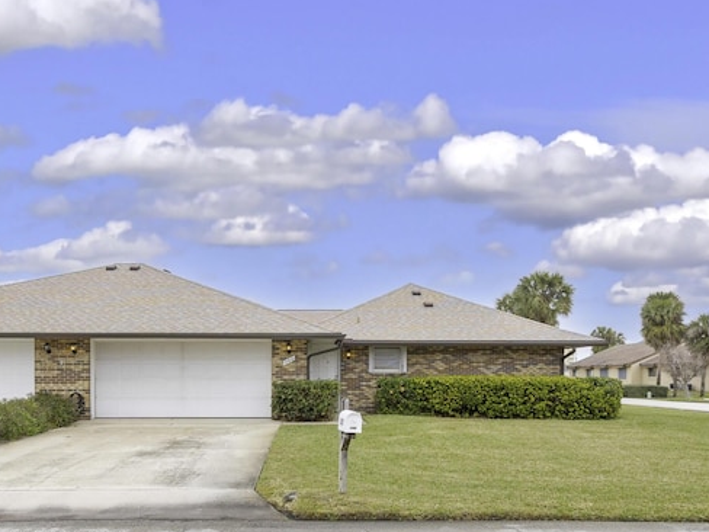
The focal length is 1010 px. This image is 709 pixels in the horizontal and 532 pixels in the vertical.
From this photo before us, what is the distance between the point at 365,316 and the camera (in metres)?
30.1

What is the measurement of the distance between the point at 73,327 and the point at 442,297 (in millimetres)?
11921

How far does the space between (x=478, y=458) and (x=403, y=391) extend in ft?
33.6

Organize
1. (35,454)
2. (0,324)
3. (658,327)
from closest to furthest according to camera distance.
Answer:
(35,454) → (0,324) → (658,327)

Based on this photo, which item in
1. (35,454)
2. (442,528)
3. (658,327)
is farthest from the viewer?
(658,327)

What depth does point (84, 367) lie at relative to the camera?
25510mm

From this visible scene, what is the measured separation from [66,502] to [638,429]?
48.6ft

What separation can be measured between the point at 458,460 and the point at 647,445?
4.93 metres

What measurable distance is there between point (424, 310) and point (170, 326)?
8.69m

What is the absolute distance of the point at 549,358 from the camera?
28.5m

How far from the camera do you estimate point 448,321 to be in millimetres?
29641

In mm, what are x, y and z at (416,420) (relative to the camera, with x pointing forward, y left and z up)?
(24213, -1488, -3724)

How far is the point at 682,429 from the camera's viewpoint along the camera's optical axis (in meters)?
23.8

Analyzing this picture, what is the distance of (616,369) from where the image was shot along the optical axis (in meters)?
72.7

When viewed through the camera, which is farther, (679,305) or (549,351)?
(679,305)

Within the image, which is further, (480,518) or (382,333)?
(382,333)

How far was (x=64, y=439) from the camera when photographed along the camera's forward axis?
2044 cm

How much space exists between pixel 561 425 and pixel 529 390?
2.34 m

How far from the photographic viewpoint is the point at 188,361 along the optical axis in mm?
26083

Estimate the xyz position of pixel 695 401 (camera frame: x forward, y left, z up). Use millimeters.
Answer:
(46734, -15970, -6372)

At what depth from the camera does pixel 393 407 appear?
88.6ft

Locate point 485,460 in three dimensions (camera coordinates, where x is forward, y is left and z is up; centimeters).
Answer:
(1645, -215, -318)

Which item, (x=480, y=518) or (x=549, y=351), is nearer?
(x=480, y=518)
